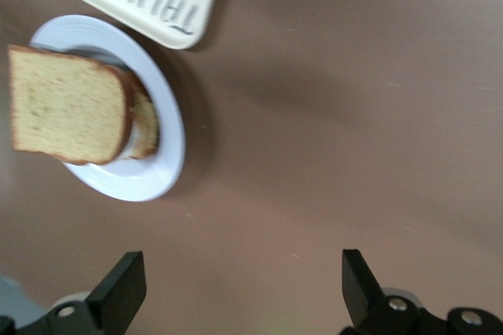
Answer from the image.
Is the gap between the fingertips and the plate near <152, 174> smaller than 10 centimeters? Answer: Nope
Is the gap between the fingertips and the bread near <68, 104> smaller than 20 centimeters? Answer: Nope
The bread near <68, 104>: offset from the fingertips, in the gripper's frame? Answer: 18.7 centimeters left, 6.8 centimeters up and 18.3 centimeters forward
